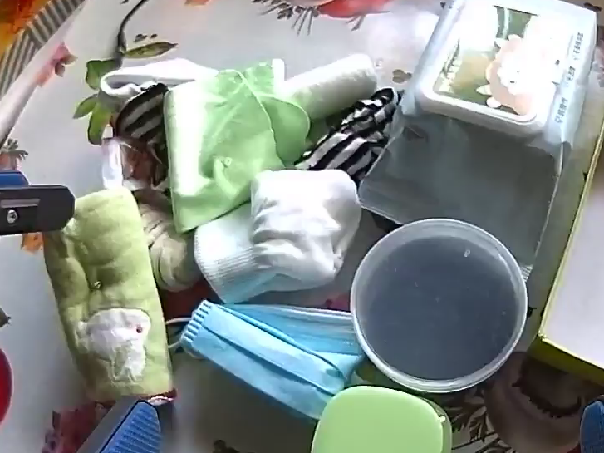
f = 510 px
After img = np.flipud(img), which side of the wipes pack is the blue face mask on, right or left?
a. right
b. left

b

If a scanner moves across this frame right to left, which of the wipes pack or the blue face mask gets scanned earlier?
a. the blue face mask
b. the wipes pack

b

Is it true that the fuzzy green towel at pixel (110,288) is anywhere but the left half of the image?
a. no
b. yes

a

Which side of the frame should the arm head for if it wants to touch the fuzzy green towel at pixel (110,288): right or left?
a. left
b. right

a

